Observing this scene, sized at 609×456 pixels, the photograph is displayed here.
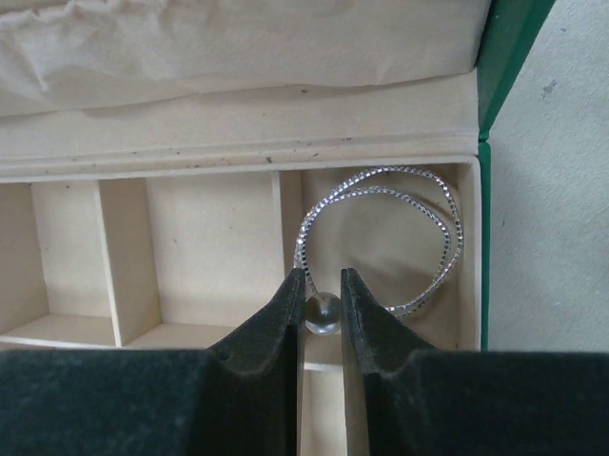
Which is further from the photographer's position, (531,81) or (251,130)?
(531,81)

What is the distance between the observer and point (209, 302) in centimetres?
21.1

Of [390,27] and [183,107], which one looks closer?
[390,27]

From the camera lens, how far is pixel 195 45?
0.100 metres

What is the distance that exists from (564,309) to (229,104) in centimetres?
15.9

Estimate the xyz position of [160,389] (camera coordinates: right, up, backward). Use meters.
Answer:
(-0.011, -0.013, -0.033)

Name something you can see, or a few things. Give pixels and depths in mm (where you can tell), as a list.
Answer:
- thin silvery hoop [381, 172]
- small silvery bead [322, 314]: 145 mm
- green box [485, 249]

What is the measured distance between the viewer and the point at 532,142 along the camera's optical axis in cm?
16.5

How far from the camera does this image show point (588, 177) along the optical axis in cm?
16.1

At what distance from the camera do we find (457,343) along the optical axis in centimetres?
17.3

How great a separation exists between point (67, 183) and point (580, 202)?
9.73 inches

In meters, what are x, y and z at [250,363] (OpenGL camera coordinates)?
(-0.009, -0.023, -0.070)

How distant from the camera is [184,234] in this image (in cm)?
20.9

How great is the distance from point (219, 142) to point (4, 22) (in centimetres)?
6.0

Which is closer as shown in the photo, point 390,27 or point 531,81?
point 390,27

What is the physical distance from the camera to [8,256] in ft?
0.705

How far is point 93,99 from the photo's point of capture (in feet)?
0.434

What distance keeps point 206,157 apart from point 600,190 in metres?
0.155
